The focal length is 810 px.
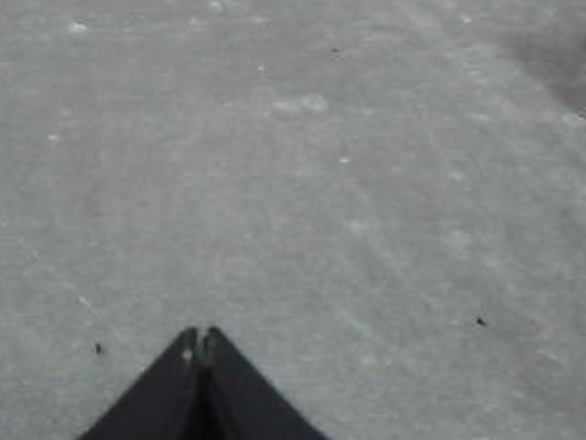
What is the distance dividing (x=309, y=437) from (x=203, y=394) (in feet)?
0.070

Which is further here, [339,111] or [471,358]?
[339,111]

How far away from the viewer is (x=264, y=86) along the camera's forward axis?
0.449 meters

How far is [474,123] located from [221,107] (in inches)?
5.52

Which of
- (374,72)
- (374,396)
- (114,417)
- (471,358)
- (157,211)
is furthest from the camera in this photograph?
(374,72)

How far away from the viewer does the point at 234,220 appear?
13.56 inches

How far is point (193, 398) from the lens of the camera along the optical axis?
0.359 feet

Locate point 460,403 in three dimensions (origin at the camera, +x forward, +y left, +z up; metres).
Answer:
(0.286, -0.056, -0.062)

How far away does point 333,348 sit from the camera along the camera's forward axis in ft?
0.967

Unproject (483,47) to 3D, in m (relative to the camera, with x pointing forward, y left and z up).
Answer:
(0.547, -0.124, 0.114)

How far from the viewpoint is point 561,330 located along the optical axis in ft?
1.076

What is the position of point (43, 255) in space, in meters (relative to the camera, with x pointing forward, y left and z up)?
(0.303, 0.096, -0.014)

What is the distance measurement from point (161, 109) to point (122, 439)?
12.95 inches

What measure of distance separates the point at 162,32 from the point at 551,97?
235 millimetres

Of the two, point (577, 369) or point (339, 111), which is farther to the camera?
point (339, 111)

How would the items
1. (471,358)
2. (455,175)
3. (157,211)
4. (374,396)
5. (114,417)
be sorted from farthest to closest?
(455,175), (157,211), (471,358), (374,396), (114,417)

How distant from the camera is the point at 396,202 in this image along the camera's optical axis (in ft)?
1.240

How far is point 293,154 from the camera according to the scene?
397 mm

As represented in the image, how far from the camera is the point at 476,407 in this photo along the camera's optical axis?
0.939 ft

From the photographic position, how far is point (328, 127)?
0.425 m

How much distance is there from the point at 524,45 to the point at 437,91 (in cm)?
11.5

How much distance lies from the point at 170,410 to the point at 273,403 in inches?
0.52

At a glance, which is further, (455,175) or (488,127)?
(488,127)
